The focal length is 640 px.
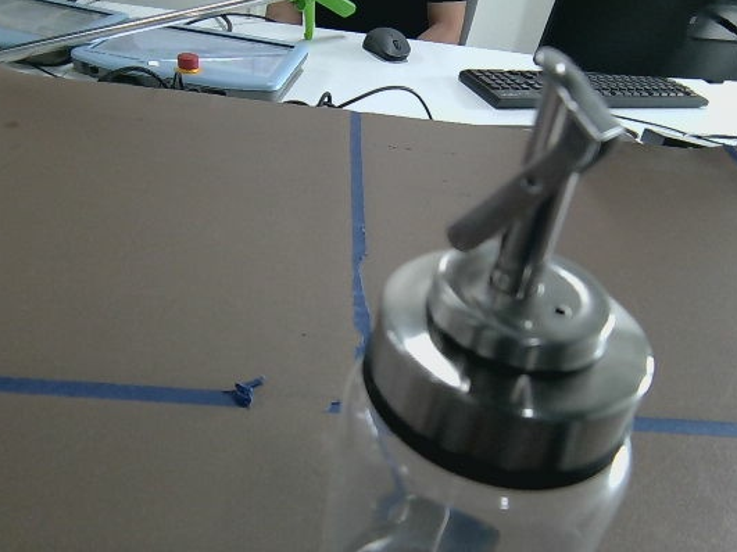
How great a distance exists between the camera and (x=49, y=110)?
0.555 meters

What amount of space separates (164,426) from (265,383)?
0.054 meters

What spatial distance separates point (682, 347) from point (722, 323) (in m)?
0.051

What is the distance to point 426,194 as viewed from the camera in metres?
0.522

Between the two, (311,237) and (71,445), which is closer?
(71,445)

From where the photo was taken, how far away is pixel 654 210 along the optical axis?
0.559 metres

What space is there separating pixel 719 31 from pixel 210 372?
745 mm

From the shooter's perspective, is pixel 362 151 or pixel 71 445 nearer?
pixel 71 445

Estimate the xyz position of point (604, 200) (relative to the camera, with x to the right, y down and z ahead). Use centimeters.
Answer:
(20.6, -6.6, 56.1)

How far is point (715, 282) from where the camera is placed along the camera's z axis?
0.471 m

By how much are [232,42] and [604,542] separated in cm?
93.6

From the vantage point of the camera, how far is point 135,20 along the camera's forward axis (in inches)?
38.69

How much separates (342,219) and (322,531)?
0.256 metres

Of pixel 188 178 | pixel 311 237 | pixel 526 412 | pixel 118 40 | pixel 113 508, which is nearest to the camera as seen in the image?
pixel 526 412

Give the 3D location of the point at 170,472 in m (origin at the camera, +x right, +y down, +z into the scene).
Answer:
(-0.085, 0.085, 0.275)

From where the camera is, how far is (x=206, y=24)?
1103 mm

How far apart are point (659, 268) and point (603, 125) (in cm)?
42.1

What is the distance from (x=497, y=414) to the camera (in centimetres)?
11.0

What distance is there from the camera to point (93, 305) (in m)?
0.357

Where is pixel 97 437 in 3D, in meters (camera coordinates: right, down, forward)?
(-0.121, 0.072, 0.285)

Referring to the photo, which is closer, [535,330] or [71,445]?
[535,330]

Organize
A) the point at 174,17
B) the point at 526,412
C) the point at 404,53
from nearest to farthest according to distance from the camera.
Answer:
the point at 526,412 → the point at 174,17 → the point at 404,53

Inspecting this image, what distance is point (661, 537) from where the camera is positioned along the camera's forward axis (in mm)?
282
